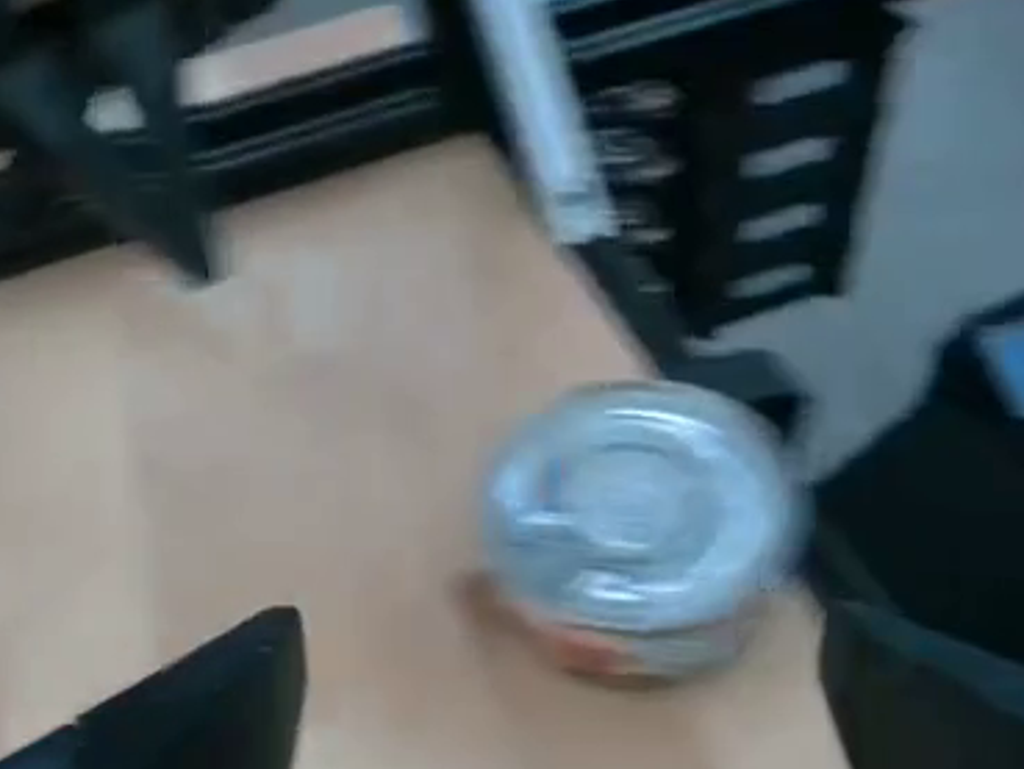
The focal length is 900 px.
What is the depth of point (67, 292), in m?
0.41
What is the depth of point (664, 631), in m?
0.23
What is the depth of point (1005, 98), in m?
1.82
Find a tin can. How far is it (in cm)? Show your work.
Position in the image: (647, 509)
Edges: (484, 533), (806, 533)
Apparent size = 806 − 484 = 322 px
Actual size ≈ 8.7 cm
Depth = focal length × actual size / apparent size = 900 × 8.7 / 322 = 24.3 cm
